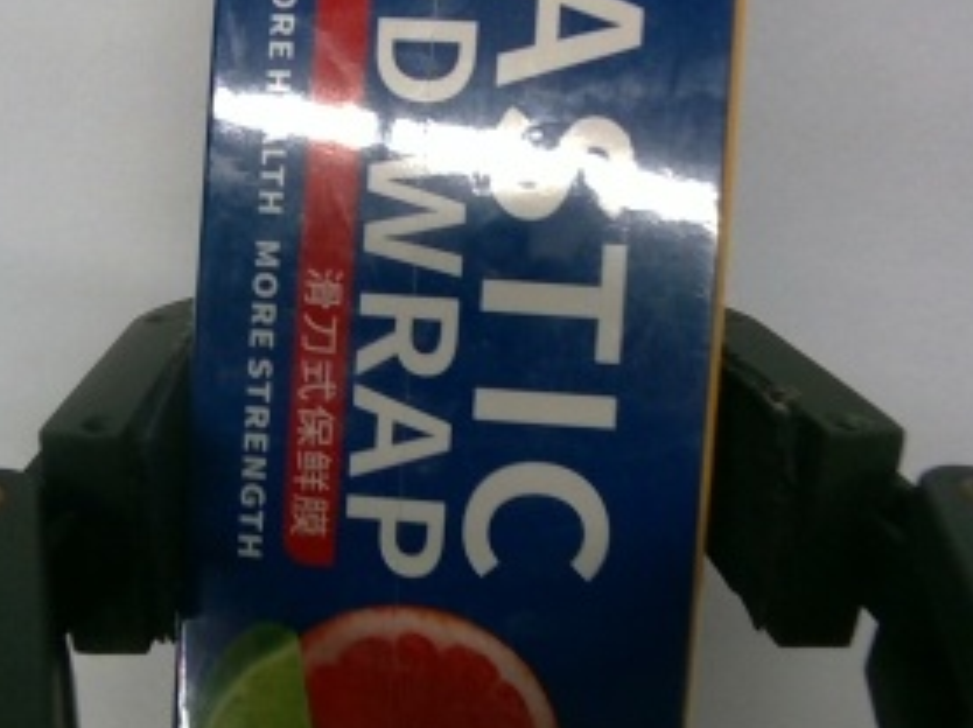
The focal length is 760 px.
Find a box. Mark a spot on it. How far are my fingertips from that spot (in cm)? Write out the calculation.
Where the fingertips would meet: pixel (454, 369), depth ~ 11.2 cm
Box: pixel (477, 257), depth ~ 7.1 cm
Forward = object depth - fingertip depth = 7.1 - 11.2 = -4.1 cm
Right of the fingertips ~ -0.1 cm
Down from the fingertips ~ -1.3 cm
Straight-line distance = sqrt(forward**2 + right**2 + down**2) = sqrt((-4.1)**2 + (-0.1)**2 + (-1.3)**2) = 4.3 cm
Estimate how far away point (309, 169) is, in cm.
7.2
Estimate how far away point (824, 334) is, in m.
0.120
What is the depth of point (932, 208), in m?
0.119
